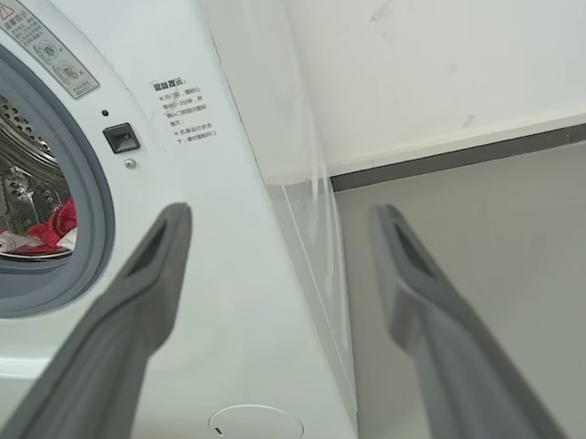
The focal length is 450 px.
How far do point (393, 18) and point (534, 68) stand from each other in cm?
29.9

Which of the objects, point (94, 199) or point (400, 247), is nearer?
point (400, 247)

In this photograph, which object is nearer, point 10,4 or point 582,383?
point 10,4

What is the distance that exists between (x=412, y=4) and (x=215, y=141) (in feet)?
2.201

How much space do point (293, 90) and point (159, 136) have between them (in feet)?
1.188

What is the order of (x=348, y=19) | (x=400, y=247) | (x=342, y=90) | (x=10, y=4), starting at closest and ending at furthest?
(x=400, y=247) < (x=10, y=4) < (x=348, y=19) < (x=342, y=90)

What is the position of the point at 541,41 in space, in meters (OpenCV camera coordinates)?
(0.471, -0.341, 0.848)

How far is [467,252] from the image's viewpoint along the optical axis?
82.1 cm

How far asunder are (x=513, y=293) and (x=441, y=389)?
735 mm

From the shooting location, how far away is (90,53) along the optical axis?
0.992ft

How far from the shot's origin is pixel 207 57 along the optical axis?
0.933 ft

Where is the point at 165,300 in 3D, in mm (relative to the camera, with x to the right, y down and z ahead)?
(-26, 16, 90)

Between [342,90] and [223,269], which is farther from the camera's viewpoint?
[342,90]

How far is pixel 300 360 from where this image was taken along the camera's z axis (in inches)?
18.80

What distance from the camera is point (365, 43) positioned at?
2.865 feet

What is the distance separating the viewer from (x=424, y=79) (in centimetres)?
91.0

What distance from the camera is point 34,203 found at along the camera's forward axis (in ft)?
2.405

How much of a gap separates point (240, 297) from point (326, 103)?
635 mm

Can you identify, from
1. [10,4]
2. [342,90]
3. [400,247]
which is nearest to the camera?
[400,247]

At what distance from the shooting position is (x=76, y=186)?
14.53 inches

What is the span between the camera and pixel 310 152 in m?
0.699

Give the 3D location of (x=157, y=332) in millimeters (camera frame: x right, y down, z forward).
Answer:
(-26, 22, 88)

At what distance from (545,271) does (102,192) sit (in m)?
0.685
